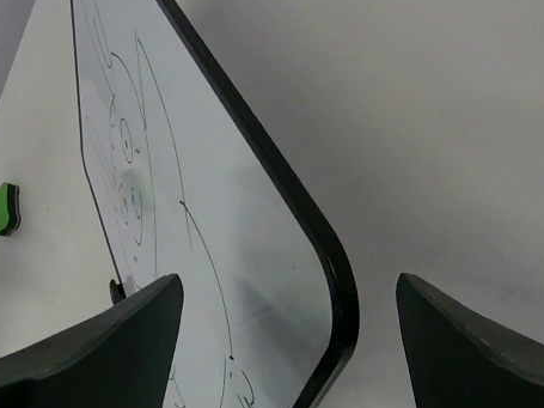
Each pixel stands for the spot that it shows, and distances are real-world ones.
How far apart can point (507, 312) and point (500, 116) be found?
0.414 ft

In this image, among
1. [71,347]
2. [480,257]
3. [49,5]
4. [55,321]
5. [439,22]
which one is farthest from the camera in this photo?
[49,5]

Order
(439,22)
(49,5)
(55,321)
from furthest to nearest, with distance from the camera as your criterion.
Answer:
(49,5) → (55,321) → (439,22)

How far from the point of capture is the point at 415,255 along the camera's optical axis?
1.016ft

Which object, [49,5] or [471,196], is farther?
[49,5]

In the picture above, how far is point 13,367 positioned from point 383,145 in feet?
1.00

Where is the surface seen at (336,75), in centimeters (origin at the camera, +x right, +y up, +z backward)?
(5.4, 10.5, -38.9)

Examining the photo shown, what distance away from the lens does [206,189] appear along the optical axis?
193mm

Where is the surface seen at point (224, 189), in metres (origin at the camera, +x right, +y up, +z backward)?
(-0.018, 0.005, -0.176)

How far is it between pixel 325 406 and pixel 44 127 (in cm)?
55.6

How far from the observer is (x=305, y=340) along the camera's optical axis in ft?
0.45

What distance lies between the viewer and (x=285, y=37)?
43.7 centimetres

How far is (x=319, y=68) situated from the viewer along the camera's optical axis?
1.319 feet

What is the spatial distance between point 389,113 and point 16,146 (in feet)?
1.93

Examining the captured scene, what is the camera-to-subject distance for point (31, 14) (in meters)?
0.80

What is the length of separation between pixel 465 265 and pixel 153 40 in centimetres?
22.2

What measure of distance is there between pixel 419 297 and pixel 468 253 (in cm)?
19.3

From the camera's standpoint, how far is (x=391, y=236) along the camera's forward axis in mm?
324

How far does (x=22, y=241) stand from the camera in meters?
0.63

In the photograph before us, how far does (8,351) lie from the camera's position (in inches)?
22.75

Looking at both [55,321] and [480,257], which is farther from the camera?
[55,321]

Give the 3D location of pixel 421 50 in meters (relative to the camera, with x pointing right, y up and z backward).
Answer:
(0.111, 0.114, -0.348)

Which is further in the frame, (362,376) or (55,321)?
(55,321)
